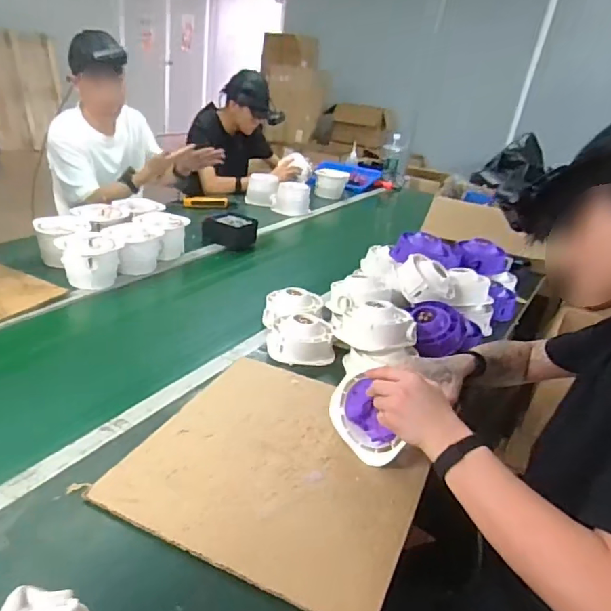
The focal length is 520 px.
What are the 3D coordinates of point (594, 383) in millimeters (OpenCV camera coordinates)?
(391, 115, 771)

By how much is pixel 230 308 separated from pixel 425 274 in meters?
0.45

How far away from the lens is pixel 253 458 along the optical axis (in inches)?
28.48

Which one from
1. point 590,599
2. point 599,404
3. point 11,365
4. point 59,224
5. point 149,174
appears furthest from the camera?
point 149,174

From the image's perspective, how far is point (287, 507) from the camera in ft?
2.14

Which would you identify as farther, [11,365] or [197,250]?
[197,250]

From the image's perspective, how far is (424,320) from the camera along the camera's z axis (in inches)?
39.99

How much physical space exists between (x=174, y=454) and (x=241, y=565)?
0.670 ft

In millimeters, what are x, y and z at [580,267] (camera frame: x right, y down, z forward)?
(353, -41, 756)

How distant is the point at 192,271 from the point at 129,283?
0.19m

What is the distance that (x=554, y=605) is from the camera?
0.53 m

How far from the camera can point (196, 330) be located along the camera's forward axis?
3.804 ft

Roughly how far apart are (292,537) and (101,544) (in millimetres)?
229

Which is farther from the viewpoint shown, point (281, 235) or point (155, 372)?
point (281, 235)

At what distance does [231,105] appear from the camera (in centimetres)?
202.5

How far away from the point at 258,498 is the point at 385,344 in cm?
38.7

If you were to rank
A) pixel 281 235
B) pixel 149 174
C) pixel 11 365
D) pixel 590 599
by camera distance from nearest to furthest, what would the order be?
pixel 590 599 < pixel 11 365 < pixel 149 174 < pixel 281 235

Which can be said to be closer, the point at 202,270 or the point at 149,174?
the point at 202,270

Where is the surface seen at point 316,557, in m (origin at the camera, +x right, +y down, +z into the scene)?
(0.011, 0.300, 0.586)

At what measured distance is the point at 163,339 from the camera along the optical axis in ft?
3.65

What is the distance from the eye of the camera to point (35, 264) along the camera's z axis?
3.969ft

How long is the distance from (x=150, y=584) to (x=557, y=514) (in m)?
0.44

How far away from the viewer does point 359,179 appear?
7.166ft
